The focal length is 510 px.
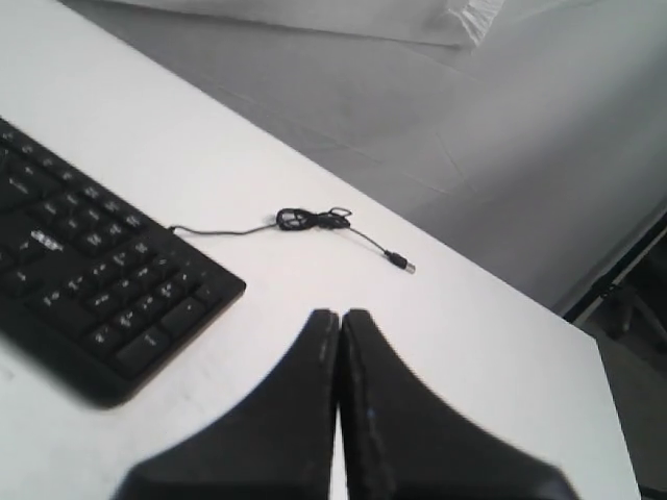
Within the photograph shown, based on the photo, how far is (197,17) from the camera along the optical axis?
1.03 m

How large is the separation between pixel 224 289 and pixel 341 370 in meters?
0.28

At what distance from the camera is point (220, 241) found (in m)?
0.45

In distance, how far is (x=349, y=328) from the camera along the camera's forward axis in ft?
0.34

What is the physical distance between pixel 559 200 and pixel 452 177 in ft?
0.65

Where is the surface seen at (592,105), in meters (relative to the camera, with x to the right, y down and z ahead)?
(0.451, -0.213, 0.899)

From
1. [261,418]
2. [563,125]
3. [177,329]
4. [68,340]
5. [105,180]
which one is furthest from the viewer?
[563,125]

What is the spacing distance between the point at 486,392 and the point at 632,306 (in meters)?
2.39

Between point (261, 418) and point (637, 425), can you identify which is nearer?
point (261, 418)

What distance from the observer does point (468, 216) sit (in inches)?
40.70

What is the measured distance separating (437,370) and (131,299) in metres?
0.27

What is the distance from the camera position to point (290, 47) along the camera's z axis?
1.01 meters

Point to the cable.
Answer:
(312, 220)

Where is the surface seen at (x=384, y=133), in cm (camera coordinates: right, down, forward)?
(10.2, -18.9, 102.3)

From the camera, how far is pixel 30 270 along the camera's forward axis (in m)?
0.30

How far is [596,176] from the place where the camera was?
36.97 inches

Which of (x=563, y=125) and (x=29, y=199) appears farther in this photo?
(x=563, y=125)

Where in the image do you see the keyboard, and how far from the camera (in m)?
[95,277], 0.312 m

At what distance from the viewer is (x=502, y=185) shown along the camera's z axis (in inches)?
39.06
